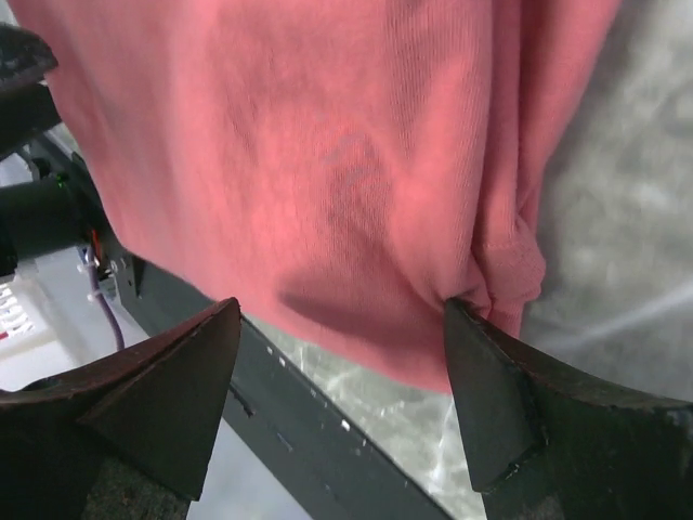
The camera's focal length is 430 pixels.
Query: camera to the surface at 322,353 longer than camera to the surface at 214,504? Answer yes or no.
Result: No.
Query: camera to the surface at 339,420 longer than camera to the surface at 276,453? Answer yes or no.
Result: No.
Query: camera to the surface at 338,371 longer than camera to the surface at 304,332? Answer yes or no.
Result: Yes.
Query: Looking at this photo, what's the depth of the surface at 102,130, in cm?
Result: Looks like 22.2 cm.
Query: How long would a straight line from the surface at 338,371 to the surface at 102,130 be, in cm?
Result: My estimate is 17.7 cm.
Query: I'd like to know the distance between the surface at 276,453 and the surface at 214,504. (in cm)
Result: Roughly 17.4 cm in a straight line.
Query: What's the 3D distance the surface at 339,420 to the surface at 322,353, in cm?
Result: Close to 4.2 cm.
